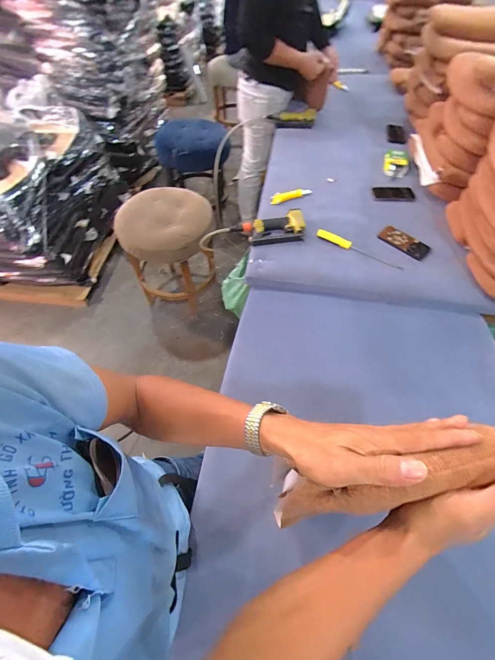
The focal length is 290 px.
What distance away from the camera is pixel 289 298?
92.0 centimetres

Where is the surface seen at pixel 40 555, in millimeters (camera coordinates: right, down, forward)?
(-131, 142, 184)

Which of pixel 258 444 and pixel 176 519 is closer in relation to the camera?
pixel 258 444

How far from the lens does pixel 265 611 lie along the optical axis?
0.279 meters

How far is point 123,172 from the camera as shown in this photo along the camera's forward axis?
239.2 centimetres

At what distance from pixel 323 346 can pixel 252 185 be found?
4.848 ft

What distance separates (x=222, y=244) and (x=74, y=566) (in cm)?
214.5

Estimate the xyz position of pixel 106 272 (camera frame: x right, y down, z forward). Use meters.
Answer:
(-1.034, -0.423, 2.139)

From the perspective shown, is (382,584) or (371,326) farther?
(371,326)

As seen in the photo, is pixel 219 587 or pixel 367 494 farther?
pixel 219 587

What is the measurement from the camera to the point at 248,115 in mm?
1606

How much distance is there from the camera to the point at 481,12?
46.05 inches

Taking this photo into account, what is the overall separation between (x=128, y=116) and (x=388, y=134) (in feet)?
6.421

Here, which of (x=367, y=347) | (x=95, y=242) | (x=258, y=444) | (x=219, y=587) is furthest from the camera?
(x=95, y=242)

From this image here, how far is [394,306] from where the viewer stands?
2.823 feet

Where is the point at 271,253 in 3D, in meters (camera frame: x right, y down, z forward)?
(0.079, -0.255, 0.979)

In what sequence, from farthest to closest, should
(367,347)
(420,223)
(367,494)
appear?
(420,223)
(367,347)
(367,494)

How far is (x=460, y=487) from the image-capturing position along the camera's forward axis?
24.6 cm

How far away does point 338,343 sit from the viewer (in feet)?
2.808

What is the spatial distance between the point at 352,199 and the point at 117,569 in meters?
1.226

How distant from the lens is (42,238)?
166.7 centimetres

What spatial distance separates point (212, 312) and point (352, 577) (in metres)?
1.618

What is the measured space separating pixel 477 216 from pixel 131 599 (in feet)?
3.973
